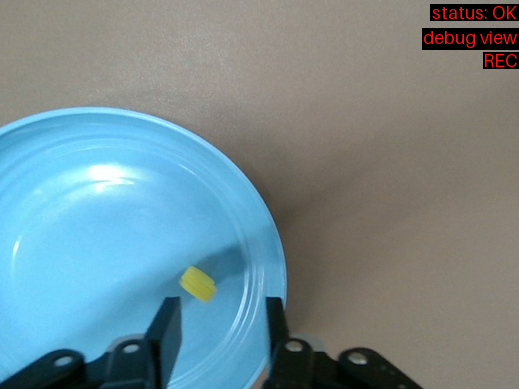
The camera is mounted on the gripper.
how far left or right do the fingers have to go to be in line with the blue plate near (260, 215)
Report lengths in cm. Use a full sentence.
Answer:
Taken left-right from the claw, the blue plate near (260, 215) is located 1.9 centimetres to the right.
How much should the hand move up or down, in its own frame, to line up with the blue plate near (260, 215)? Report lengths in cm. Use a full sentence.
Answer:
The up/down offset of the blue plate near (260, 215) from the tool axis, in the tool frame, is 4.0 centimetres up.
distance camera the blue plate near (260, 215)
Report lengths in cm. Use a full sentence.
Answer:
The camera is separated from the blue plate near (260, 215) by 20.0 centimetres.
